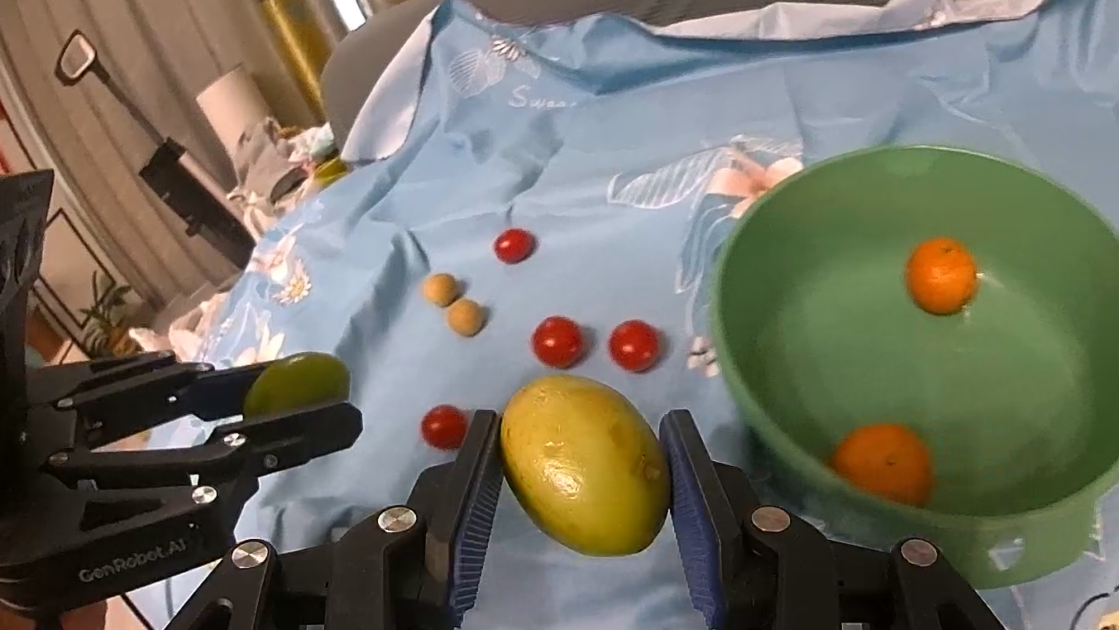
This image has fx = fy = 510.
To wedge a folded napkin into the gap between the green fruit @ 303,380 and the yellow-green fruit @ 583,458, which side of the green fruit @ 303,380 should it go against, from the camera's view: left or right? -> right
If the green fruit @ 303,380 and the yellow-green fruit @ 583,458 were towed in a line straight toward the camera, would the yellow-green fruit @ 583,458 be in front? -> yes
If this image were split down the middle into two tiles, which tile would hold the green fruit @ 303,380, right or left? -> left
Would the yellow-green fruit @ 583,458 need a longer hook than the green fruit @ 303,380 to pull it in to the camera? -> no
